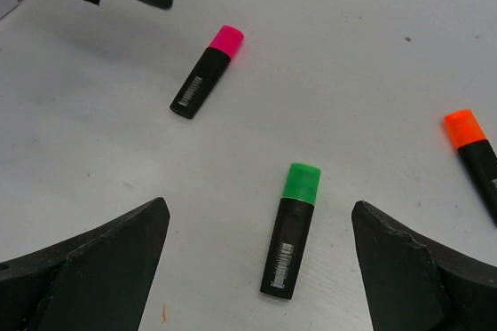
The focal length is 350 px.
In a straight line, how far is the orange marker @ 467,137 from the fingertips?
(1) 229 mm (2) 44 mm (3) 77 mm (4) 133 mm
1
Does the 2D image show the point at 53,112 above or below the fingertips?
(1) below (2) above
2
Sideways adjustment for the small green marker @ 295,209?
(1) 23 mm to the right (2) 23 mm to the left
1
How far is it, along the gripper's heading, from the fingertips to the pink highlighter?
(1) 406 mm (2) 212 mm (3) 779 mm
2
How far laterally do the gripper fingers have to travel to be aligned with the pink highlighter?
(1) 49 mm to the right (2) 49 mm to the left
2
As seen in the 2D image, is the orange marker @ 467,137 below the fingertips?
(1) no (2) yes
1
